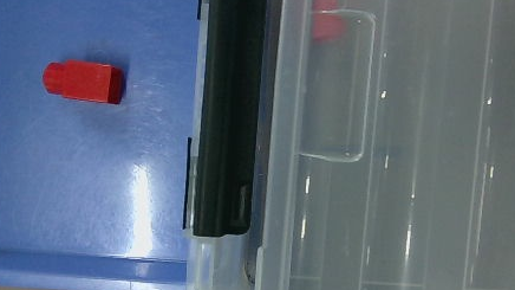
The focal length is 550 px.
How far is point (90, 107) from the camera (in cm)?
47.6
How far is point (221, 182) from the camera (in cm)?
30.8
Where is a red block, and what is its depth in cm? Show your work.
Location: (73, 79)
Edges: (43, 74), (122, 86)
Size in pixels = √((122 − 43)² + (86 − 74)²) = 80 px
Real size ≈ 6.3 cm
Distance from the camera = focal length × real size / size in pixels = 550 × 6.3 / 80 = 43.3 cm
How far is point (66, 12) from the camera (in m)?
0.471
